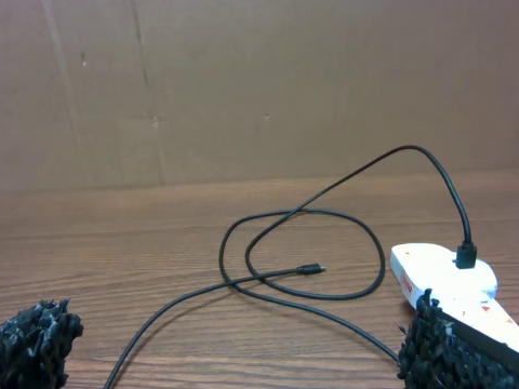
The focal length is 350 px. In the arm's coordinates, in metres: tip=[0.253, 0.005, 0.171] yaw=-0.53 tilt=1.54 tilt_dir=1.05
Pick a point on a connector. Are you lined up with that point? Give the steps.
Connector: at (466, 253)
Where the gripper would land if lowered straight down: below the picture
Error right in the picture ≈ 0.177 m
Error up in the picture ≈ 0.167 m
Picture right, in the arm's axes = (cos(yaw), sin(yaw)) = (cos(-0.53), sin(-0.53)) = (0.863, -0.506)
Picture up, in the arm's axes = (-sin(yaw), cos(yaw)) = (0.506, 0.863)
Move = error right × picture right + error up × picture up = 0.177 × (0.863, -0.506) + 0.167 × (0.506, 0.863) = (0.237, 0.055) m
New position = tip + move = (0.253, 0.005) + (0.237, 0.055) = (0.490, 0.060) m
Distance to move = √(0.237² + 0.055²) = 0.243 m
Lined up (within 0.02 m)? 0.243 ≥ 0.02, so no
